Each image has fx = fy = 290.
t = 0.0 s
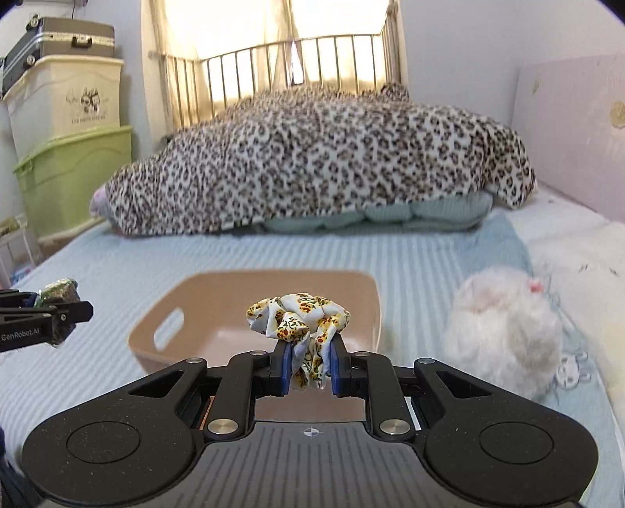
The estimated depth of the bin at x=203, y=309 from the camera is 453mm.
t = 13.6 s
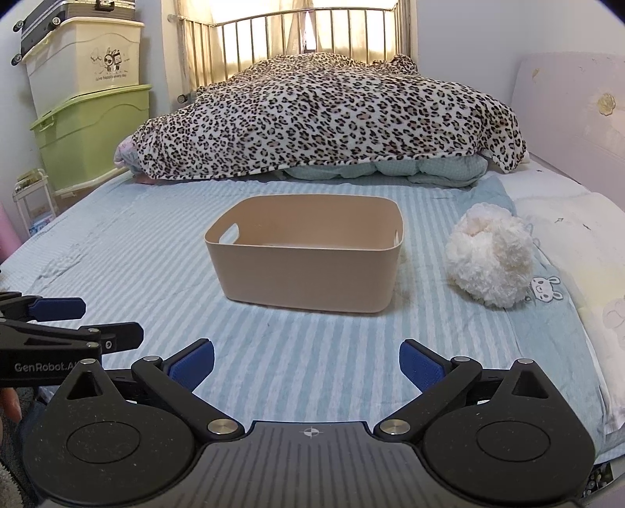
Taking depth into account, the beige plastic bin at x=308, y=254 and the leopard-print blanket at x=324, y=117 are 615mm apart.
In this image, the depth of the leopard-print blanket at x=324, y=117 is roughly 786mm.
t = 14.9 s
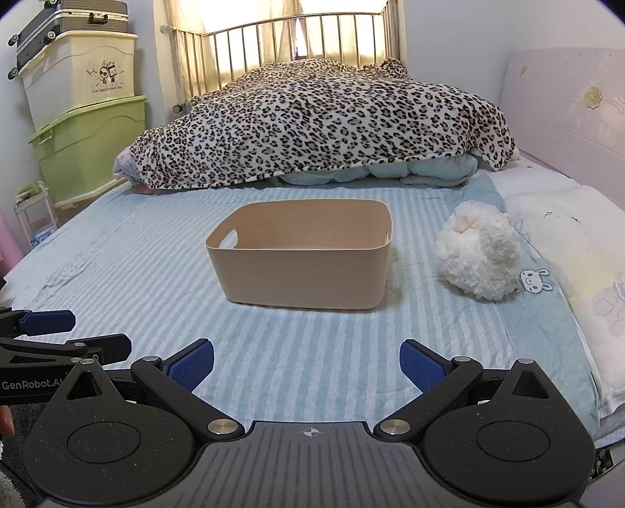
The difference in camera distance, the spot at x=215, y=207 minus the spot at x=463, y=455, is 824mm.
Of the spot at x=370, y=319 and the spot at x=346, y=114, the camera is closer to the spot at x=370, y=319.
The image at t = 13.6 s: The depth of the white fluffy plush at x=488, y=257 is 396mm.
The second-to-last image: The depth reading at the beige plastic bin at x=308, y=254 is 365mm.
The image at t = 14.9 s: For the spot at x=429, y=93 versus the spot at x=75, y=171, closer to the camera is the spot at x=429, y=93.
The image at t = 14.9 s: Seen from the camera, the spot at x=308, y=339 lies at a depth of 410mm.
